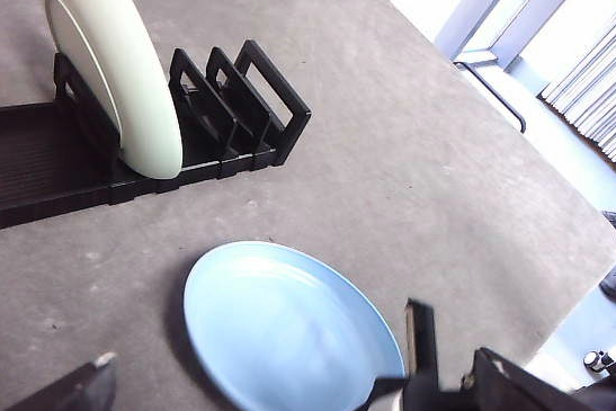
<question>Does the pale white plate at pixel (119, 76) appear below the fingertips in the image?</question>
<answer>no</answer>
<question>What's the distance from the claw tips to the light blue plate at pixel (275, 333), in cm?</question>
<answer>~32.6 cm</answer>
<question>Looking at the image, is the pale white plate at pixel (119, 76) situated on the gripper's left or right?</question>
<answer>left</answer>
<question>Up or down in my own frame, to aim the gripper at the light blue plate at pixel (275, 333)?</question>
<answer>down</answer>
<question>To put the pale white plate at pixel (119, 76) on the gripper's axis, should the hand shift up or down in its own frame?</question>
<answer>up</answer>
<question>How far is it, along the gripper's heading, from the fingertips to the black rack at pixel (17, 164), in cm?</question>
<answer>~32.3 cm</answer>
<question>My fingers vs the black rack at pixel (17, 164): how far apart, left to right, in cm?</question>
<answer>23.5 cm to the left</answer>
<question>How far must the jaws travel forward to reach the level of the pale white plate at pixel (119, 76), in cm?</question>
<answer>~25.4 cm</answer>
